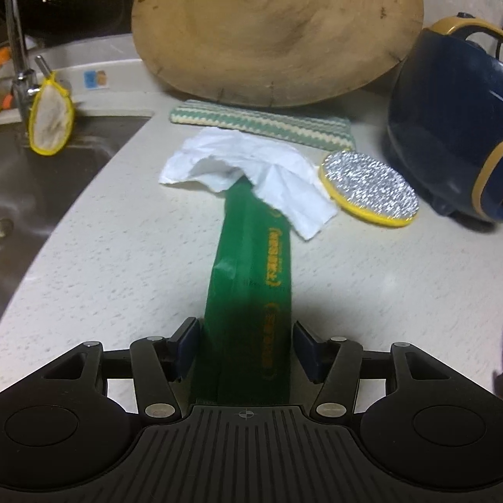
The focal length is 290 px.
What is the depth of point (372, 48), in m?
0.257
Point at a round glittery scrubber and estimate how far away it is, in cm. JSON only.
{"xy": [368, 186], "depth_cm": 25.2}
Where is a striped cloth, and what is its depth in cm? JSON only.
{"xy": [263, 122], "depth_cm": 31.4}
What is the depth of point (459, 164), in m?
0.203
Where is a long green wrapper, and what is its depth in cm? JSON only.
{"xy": [250, 287], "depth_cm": 17.0}
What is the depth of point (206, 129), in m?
0.323
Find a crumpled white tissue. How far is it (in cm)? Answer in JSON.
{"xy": [252, 174], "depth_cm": 24.4}
